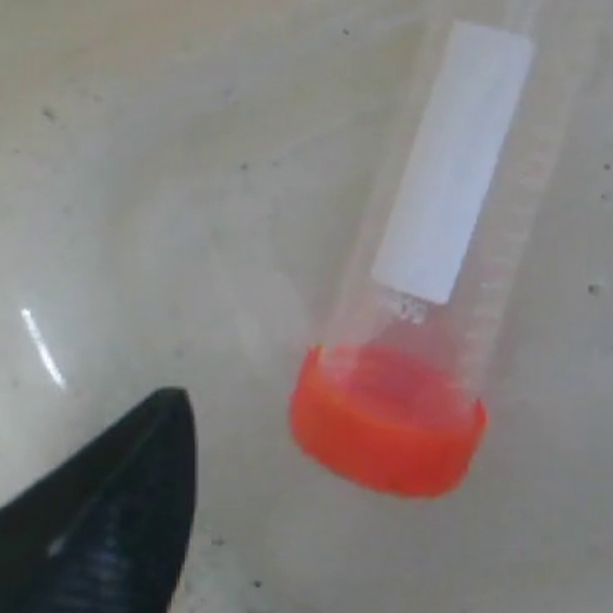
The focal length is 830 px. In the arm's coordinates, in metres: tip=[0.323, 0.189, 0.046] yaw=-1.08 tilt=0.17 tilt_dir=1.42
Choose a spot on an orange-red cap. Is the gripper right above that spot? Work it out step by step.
Orange-red cap: at (390, 424)
Where the gripper would land: (448, 336)
Error right in the picture: about -0.006 m
Error up in the picture: about -0.003 m
Picture right, in the arm's axes = (cos(yaw), sin(yaw)) = (cos(-1.08), sin(-1.08)) = (0.471, -0.882)
Picture up, in the arm's axes = (-sin(yaw), cos(yaw)) = (0.882, 0.471)
Move = error right * picture right + error up * picture up = -0.006 * (0.471, -0.882) + (-0.003) * (0.882, 0.471) = (-0.005, 0.004) m
New position = tip + move = (0.323, 0.189) + (-0.005, 0.004) = (0.318, 0.193) m
Distance to move = sqrt((-0.005)^2 + 0.004^2) = 0.006 m
Lined up (within 0.02 m)? 0.006 < 0.02, so yes
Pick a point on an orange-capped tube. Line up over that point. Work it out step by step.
Orange-capped tube: at (496, 64)
Where the gripper would land: (448, 336)
Error right in the picture: about 0.007 m
Error up in the picture: about 0.053 m
Picture right, in the arm's axes = (cos(yaw), sin(yaw)) = (cos(-1.08), sin(-1.08)) = (0.471, -0.882)
Picture up, in the arm's axes = (-sin(yaw), cos(yaw)) = (0.882, 0.471)
Move = error right * picture right + error up * picture up = 0.007 * (0.471, -0.882) + 0.053 * (0.882, 0.471) = (0.050, 0.019) m
New position = tip + move = (0.323, 0.189) + (0.050, 0.019) = (0.373, 0.208) m
Distance to move = sqrt(0.050^2 + 0.019^2) = 0.053 m
Lined up already (within 0.02 m)? 0.053 >= 0.02, so no
